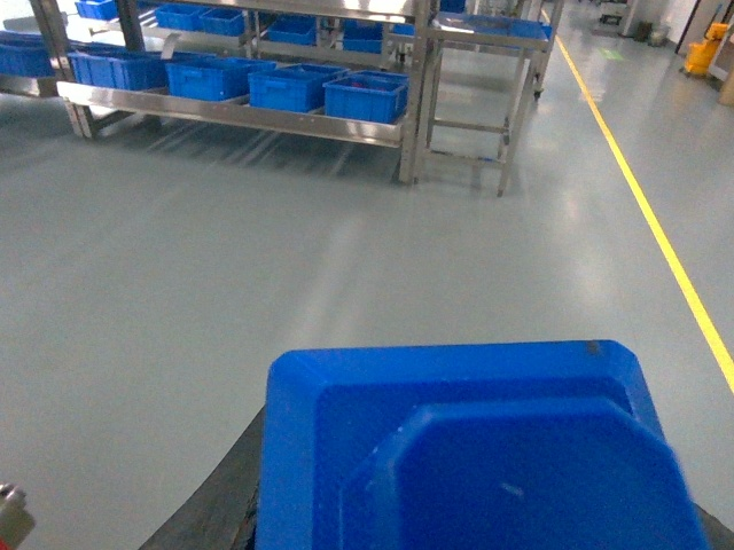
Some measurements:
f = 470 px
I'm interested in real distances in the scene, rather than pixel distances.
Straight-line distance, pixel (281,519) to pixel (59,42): 3177 millimeters.
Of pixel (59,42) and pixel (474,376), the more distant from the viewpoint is pixel (59,42).
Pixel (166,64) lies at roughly 2379 millimeters from the camera.
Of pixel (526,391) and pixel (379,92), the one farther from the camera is pixel (379,92).
